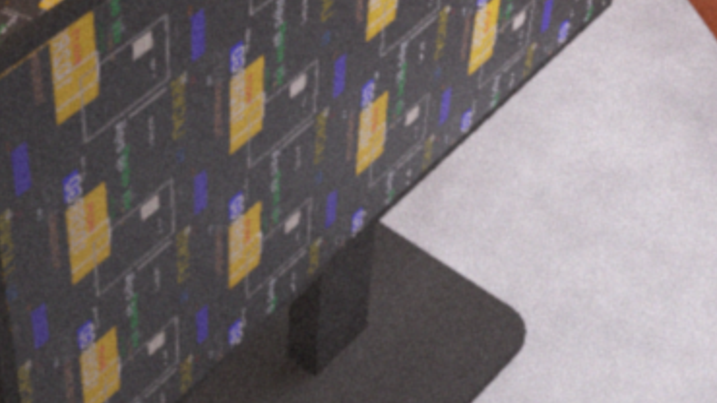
Where along the depth axis is the monitor at (309,107), counting from the camera? In meters, please.
Around 0.996m
In this picture, how far from the camera is the spot at (225,28)? In meters, please.
Around 0.878m
How much distance separates the camera from the spot at (642,343)? In meters, please.
Around 1.287m
depth of the spot at (39,349)
In meters, please.
Around 0.898m
What's the distance from my viewpoint to the spot at (101,361)? In meters, please.
Around 0.957m
For this image, determine the depth of the spot at (493,400). In meters, please.
Around 1.250m
depth of the spot at (464,154)
In meters, please.
Around 1.396m
